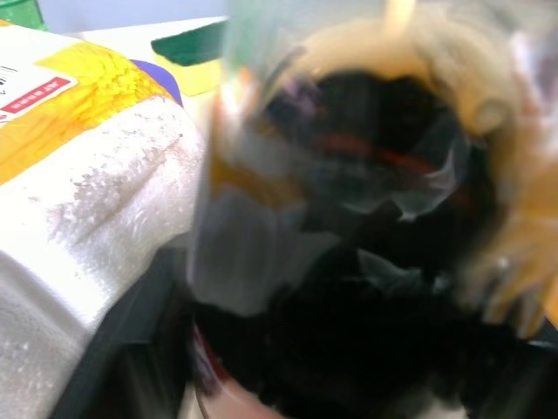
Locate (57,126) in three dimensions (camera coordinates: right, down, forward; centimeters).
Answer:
(-6.5, -2.5, 9.9)

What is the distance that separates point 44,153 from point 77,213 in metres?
0.02

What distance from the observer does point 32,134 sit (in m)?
0.10

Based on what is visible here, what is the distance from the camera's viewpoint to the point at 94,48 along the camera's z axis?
0.421ft

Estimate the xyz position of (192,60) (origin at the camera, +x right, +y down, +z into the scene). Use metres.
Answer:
(-0.075, -0.130, 0.296)

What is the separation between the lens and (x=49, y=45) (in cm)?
13.0

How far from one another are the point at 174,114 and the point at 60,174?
47mm

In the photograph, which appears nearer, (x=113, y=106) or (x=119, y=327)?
(x=119, y=327)

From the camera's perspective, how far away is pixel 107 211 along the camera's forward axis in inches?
3.83

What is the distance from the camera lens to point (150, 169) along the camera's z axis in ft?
0.36

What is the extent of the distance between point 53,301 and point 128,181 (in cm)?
3.8

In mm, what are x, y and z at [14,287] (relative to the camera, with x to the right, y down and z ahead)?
(-62, 18, 79)

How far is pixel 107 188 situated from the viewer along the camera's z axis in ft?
0.32

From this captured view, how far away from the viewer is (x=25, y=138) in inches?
3.72

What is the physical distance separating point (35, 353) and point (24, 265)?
25 millimetres

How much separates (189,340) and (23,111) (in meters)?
0.09

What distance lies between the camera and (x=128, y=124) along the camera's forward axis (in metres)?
0.11

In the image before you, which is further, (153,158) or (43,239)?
(153,158)

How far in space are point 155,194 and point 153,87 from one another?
4.1cm

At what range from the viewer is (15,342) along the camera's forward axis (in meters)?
0.08

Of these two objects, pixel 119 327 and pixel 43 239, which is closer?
pixel 119 327

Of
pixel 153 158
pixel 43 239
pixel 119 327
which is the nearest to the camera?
pixel 119 327

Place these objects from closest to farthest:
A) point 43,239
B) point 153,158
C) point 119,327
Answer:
1. point 119,327
2. point 43,239
3. point 153,158
